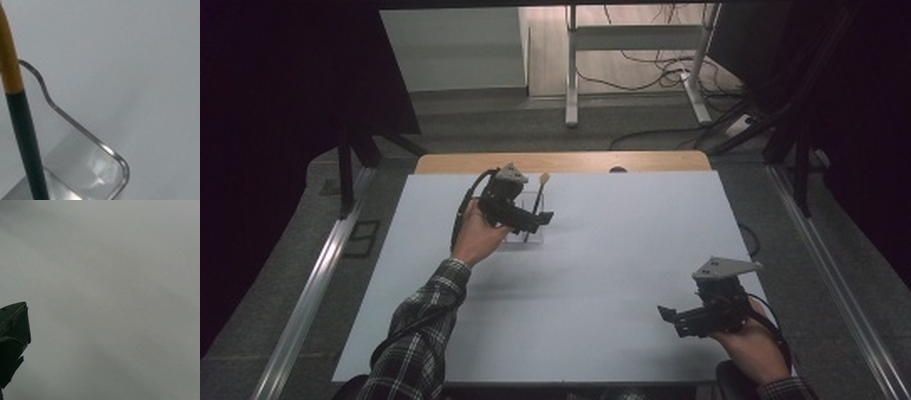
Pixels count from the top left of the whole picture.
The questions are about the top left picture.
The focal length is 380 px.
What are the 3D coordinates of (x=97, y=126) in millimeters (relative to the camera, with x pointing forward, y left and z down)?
(239, 2, 17)

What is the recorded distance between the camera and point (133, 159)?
22.8 centimetres

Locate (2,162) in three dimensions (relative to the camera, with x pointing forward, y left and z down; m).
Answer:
(0.189, 0.050, 0.032)

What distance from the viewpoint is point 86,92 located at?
25.2cm

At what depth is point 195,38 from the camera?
0.28m

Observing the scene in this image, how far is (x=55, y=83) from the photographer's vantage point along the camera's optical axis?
0.26 meters

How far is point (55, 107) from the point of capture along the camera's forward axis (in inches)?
5.56

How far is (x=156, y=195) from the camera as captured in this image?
21.6 cm

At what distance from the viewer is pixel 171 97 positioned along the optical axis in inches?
9.93

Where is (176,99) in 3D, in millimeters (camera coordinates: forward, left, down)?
(252, -51, 0)

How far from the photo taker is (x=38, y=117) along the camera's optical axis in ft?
0.51

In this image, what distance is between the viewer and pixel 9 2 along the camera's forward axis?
11.54 inches
